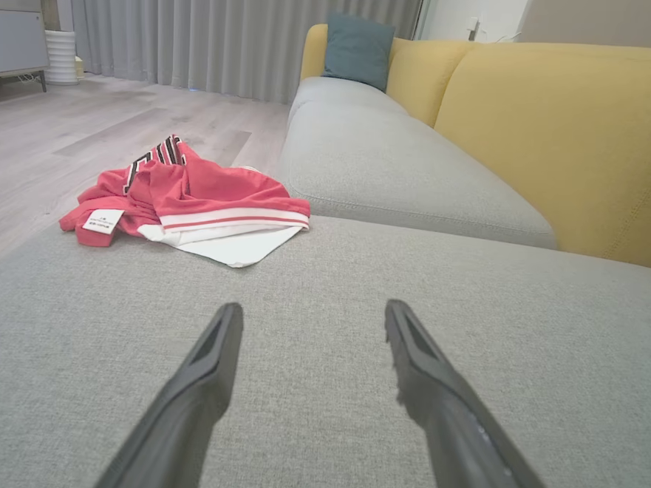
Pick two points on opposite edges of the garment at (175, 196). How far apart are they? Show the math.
Real span ≈ 22.5 cm
Edge pixels: (95, 185), (308, 216)
Apparent span = √((308 - 95)² + (216 - 185)²) = 215 px
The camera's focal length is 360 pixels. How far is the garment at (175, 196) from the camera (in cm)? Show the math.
Distance = focal length × real span / apparent span = 360 × 22.5 / 215 = 37.7 cm
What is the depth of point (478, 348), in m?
0.28
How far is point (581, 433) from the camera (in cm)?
22.6
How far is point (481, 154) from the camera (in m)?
1.10
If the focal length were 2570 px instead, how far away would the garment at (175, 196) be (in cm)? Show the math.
Distance = focal length × real span / apparent span = 2570 × 22.5 / 215 = 269.0 cm
